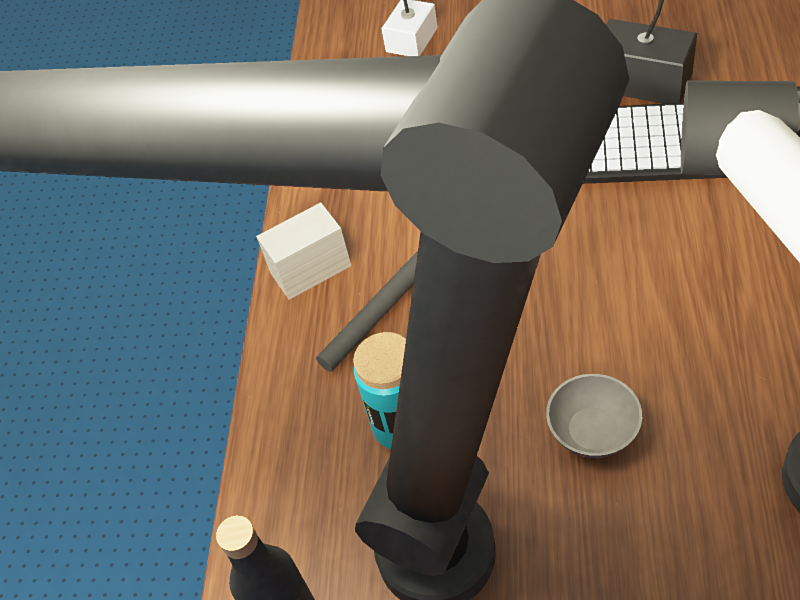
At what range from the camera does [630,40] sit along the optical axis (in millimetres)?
1346

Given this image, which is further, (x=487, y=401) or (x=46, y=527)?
(x=46, y=527)

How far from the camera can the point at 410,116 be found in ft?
1.51

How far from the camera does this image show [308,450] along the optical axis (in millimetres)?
1122

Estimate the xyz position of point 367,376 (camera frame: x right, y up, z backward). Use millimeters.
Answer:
(-32, -75, -1002)

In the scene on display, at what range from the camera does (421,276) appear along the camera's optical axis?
590mm

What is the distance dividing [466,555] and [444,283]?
0.49 metres

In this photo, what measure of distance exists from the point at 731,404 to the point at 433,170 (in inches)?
28.47

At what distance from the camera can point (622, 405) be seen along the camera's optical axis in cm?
108.5

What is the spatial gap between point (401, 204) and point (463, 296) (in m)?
0.09

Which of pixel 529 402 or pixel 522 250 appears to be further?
pixel 529 402

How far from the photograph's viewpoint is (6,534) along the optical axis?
1.93m

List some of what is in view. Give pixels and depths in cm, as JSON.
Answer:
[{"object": "bottle", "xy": [259, 565], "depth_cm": 84.4}, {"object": "block", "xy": [304, 250], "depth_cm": 121.0}]

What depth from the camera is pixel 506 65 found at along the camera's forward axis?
1.503ft

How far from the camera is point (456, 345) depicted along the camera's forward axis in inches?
24.25

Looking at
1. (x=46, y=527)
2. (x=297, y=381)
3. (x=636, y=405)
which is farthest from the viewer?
(x=46, y=527)

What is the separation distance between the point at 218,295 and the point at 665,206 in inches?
47.27

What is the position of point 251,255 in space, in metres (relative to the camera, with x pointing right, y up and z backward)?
(-0.332, 0.099, -2.269)
